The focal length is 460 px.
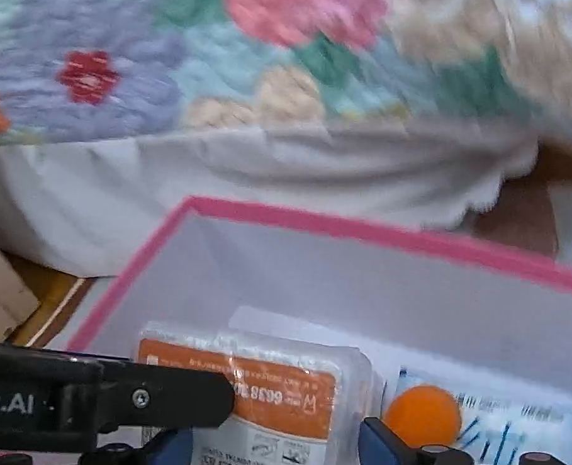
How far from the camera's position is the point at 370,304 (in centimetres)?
27.1

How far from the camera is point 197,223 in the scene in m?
0.285

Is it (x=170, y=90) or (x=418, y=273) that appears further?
(x=170, y=90)

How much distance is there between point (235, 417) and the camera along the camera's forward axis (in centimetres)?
12.2

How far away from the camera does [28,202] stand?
0.376 metres

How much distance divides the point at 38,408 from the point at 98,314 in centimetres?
16.0

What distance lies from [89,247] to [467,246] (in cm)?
30.9

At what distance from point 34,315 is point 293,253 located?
278 mm

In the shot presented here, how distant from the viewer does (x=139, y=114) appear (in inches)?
12.71

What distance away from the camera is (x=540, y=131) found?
22.1cm

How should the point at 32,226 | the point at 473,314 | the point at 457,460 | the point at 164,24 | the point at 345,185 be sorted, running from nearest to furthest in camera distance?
the point at 457,460
the point at 473,314
the point at 164,24
the point at 345,185
the point at 32,226

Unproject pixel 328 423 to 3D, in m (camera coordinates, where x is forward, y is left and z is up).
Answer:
(0.114, -0.011, -0.049)

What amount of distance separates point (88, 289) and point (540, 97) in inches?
14.83

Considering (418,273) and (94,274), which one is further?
(94,274)

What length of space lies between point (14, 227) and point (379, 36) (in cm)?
36.5

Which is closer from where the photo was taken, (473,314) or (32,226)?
(473,314)

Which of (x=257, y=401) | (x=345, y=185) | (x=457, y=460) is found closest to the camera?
(x=457, y=460)

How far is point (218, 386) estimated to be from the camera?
4.54 inches

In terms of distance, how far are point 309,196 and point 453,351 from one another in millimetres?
150

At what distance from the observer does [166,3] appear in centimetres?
28.3

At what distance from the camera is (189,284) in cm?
28.7

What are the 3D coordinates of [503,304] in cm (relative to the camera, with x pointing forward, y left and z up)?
(21.6, -11.0, -3.2)

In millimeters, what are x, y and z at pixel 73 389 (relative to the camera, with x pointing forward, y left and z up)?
(79, 41, -29)
